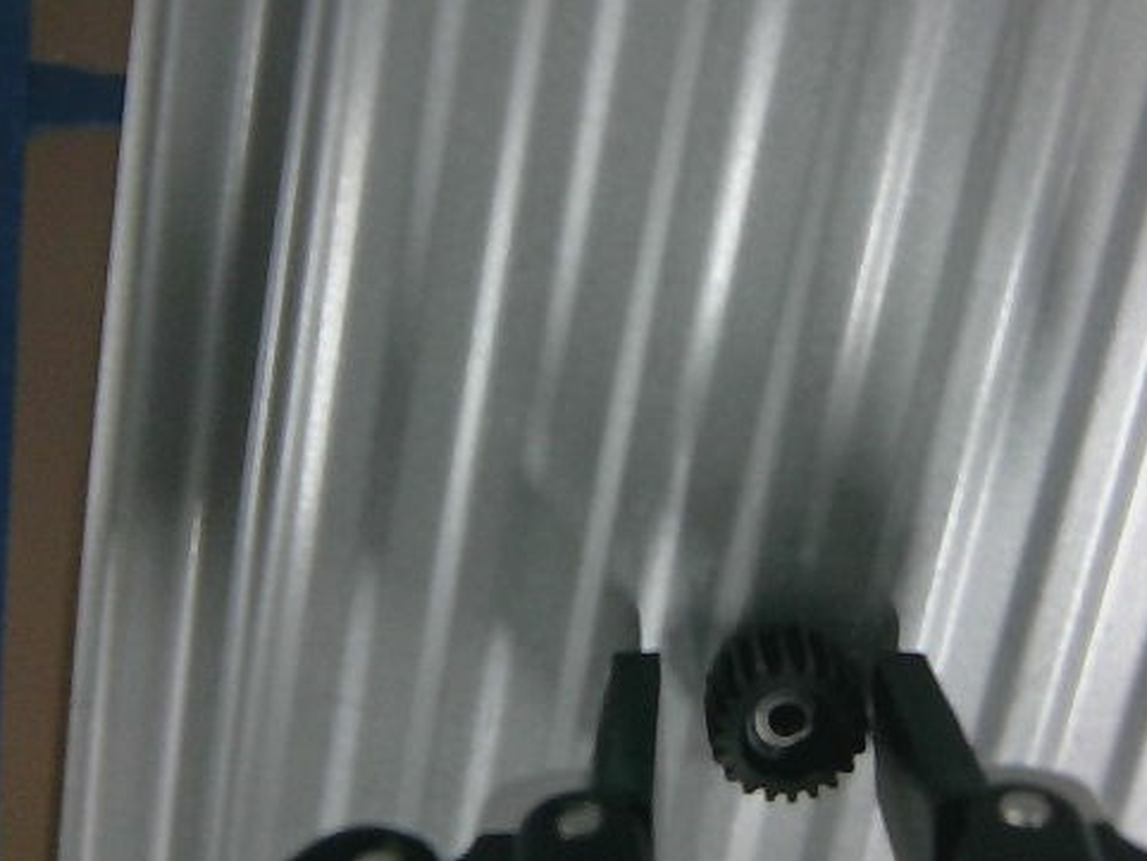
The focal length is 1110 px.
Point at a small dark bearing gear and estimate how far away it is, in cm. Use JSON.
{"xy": [788, 726], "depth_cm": 14.9}
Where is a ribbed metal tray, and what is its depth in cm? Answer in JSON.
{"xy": [704, 189], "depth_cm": 14.7}
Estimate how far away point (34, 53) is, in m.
0.146
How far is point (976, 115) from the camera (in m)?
0.144
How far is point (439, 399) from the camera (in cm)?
15.3
